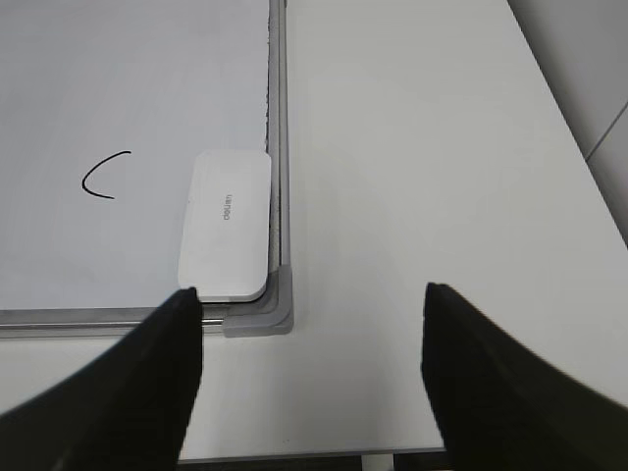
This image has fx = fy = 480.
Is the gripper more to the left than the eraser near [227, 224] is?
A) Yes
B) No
B)
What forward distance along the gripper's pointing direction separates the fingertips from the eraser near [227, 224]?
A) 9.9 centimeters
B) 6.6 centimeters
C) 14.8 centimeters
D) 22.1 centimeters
D)
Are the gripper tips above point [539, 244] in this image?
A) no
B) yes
A)
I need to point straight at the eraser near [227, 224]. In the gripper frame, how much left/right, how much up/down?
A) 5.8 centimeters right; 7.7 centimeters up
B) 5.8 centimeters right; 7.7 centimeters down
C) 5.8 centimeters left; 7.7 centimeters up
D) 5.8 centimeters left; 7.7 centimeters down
D)
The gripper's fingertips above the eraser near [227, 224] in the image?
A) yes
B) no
B)
